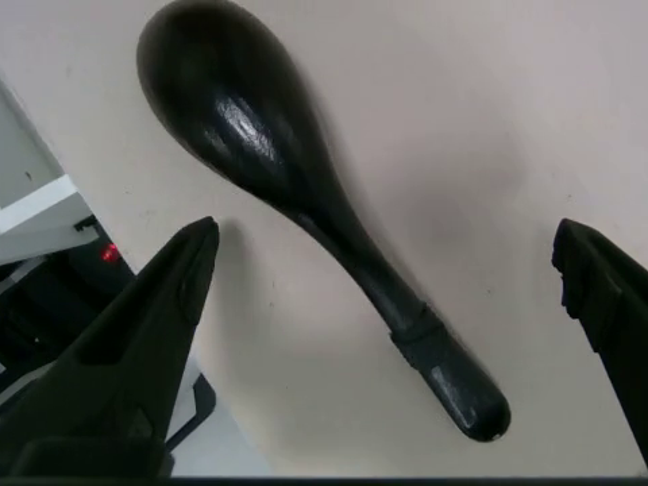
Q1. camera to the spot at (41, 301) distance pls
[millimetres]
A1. 707

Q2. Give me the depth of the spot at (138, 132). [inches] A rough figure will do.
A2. 5

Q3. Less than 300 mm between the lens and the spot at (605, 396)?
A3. yes

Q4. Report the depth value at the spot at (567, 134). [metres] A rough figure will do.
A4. 0.12

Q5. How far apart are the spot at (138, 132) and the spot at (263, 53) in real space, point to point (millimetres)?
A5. 48

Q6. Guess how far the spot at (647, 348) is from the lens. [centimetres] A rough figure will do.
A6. 8

